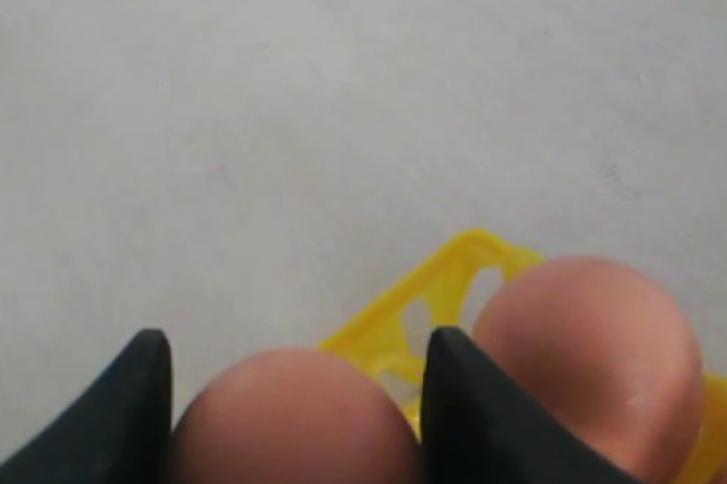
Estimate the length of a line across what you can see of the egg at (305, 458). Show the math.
Physical span ≈ 3.4 cm
Opposite edges: (167, 458), (422, 458)
Span in the image = 422 − 167 = 255 px
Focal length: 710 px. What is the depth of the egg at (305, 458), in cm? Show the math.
Distance from the camera = focal length × physical span / span in the image = 710 × 3.4 / 255 = 9.5 cm
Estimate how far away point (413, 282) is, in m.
0.22
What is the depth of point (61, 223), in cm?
27.3
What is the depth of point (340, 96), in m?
0.29
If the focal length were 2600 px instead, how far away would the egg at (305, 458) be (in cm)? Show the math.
Distance from the camera = focal length × physical span / span in the image = 2600 × 3.4 / 255 = 34.7 cm
